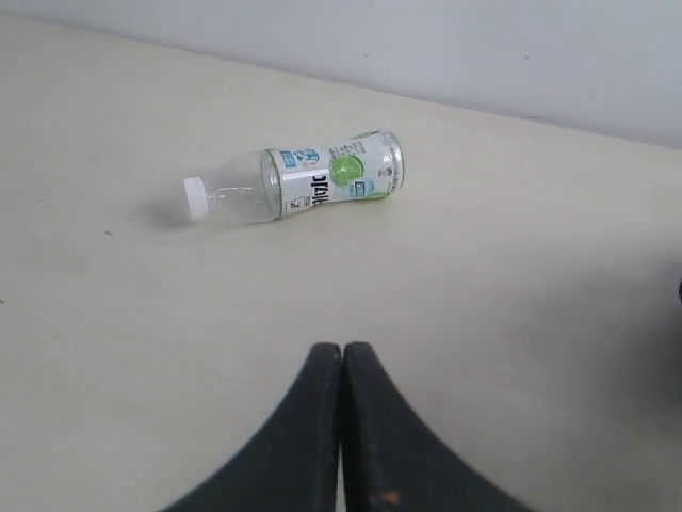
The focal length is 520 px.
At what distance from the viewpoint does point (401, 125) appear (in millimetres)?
691

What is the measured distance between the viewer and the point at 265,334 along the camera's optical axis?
0.44 meters

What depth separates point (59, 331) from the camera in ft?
1.38

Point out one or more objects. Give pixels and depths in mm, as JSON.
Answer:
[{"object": "bottle", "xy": [298, 184], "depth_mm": 499}]

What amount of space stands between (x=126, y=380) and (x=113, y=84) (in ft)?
1.46

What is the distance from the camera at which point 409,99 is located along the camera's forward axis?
2.433ft

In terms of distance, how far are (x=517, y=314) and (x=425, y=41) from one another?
15.82 inches

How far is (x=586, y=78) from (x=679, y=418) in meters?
0.44

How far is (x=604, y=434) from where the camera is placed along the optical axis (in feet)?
1.32

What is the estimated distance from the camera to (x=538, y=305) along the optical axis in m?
0.49

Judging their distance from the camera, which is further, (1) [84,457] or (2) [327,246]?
(2) [327,246]

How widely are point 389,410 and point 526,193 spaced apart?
22.31 inches

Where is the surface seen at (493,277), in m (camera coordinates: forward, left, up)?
(0.508, -0.149, -0.041)

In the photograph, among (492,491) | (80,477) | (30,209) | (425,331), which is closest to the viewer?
(492,491)

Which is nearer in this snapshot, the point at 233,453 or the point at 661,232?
the point at 233,453

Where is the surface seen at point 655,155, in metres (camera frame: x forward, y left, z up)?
(0.695, -0.415, 0.105)

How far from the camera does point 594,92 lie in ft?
2.29

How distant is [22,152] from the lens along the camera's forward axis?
57.5 centimetres
